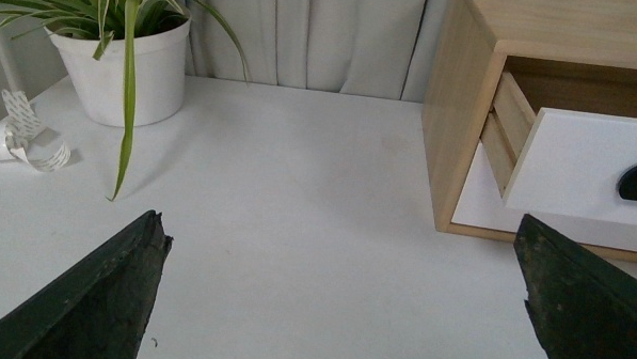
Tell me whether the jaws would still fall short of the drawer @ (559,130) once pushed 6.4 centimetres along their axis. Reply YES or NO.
YES

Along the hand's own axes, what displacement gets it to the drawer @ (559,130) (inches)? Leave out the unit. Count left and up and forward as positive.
-6.2, -2.1, 6.2

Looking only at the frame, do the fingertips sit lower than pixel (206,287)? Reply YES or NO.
NO

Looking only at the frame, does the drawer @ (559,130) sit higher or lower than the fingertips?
higher

